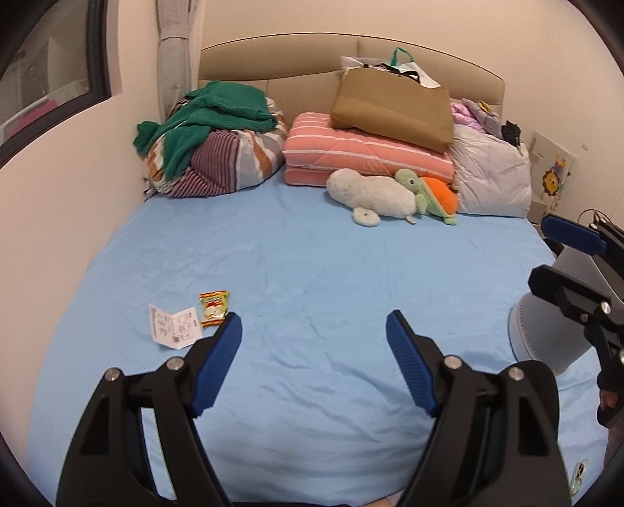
the brown paper bag at pixel (393, 109) ↔ the yellow-red snack wrapper at pixel (213, 308) distance	786mm
sensor-to-green towel at pixel (218, 116) distance	711mm
Euclidean the green towel at pixel (218, 116)–the white pillow at pixel (491, 175)	1011mm
distance camera to the blue bed sheet at pixel (312, 264)	567mm
nearest pick (the turtle plush at pixel (390, 193), the white paper slip at pixel (172, 325))	the white paper slip
the white paper slip at pixel (172, 325) ↔ the striped pink quilt at pixel (363, 156) distance	712mm
